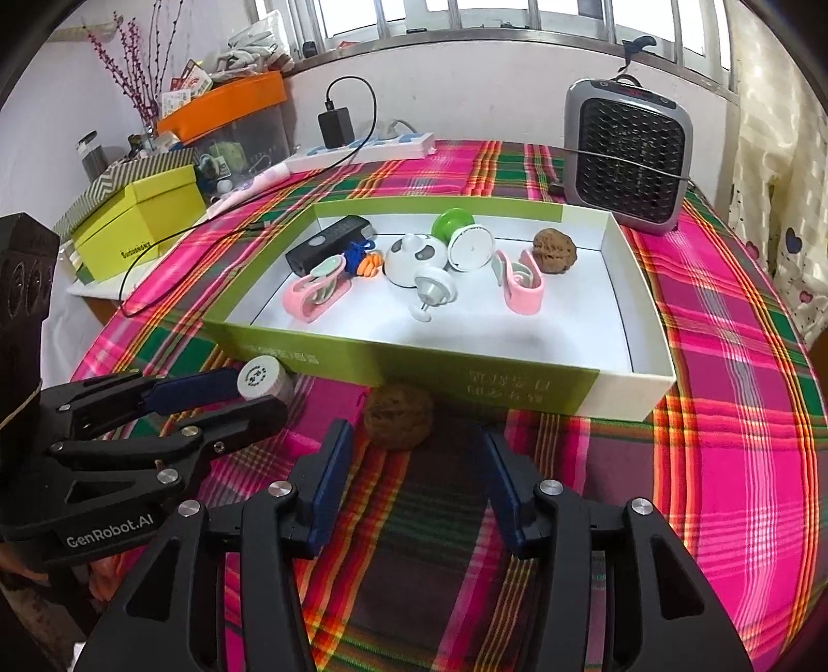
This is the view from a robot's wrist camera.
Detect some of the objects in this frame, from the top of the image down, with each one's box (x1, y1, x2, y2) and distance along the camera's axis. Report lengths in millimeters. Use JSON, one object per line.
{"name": "black power adapter", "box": [318, 99, 355, 149], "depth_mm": 401}
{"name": "white power strip", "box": [285, 133, 436, 174], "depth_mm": 384}
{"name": "green and white box", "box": [204, 196, 676, 421], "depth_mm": 152}
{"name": "black plastic device", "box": [286, 215, 374, 277], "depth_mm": 216}
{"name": "brown walnut", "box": [532, 228, 577, 274], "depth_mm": 175}
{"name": "pink clip", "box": [492, 250, 545, 315], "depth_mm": 175}
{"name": "pink clip", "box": [283, 255, 351, 323], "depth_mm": 186}
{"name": "white suction cup hook", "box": [409, 267, 457, 323], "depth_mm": 174}
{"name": "brown walnut", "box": [363, 384, 433, 450], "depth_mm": 123}

